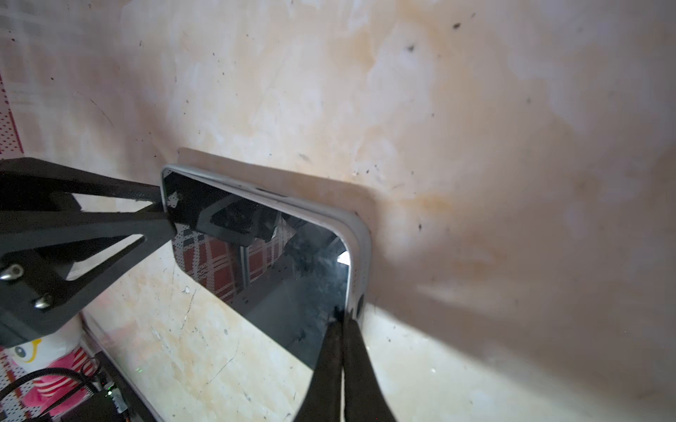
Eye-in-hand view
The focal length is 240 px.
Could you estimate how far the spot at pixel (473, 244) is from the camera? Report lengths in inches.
The depth is 3.1 inches.
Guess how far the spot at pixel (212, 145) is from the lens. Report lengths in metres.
It's roughly 0.138 metres from the lens.
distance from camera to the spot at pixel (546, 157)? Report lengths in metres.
0.065 metres from the camera.
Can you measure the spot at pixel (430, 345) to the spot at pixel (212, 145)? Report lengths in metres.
Around 0.147 metres.
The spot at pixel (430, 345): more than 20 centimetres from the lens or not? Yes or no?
no
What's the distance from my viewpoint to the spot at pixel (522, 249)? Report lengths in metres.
0.073 metres.
